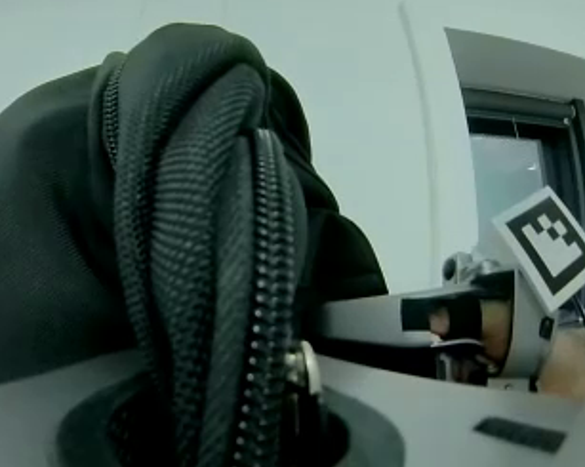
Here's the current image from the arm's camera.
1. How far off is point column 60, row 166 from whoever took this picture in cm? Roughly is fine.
9 cm
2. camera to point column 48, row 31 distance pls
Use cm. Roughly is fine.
66 cm
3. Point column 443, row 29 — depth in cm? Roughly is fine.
68 cm
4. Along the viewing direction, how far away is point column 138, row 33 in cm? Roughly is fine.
66 cm
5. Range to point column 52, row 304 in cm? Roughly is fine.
8 cm
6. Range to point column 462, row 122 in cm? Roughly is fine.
66 cm
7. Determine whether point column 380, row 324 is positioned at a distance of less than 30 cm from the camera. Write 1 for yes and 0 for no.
1
